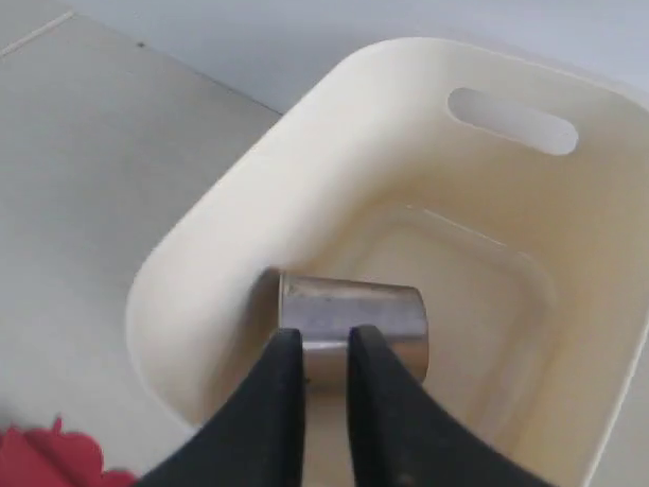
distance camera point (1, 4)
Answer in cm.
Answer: Approx. 60.6 centimeters.
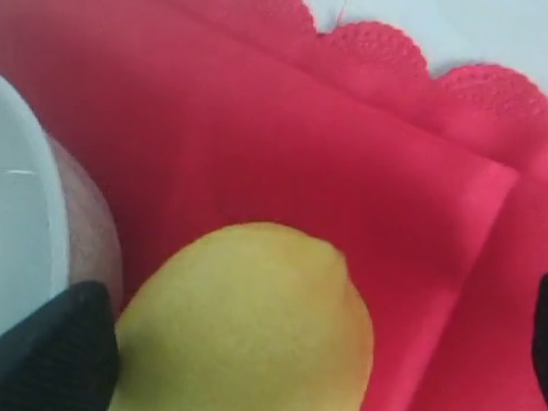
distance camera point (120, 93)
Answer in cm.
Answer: Approx. 19.7 centimeters.
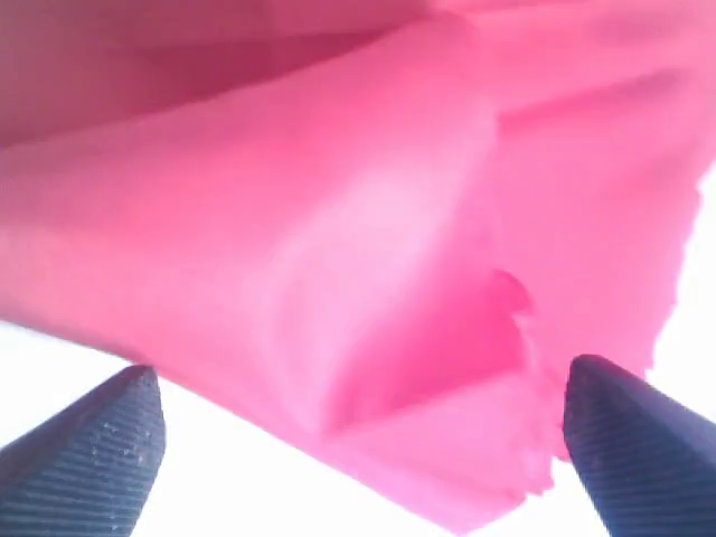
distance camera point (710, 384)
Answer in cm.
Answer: Approx. 41.5 centimeters.
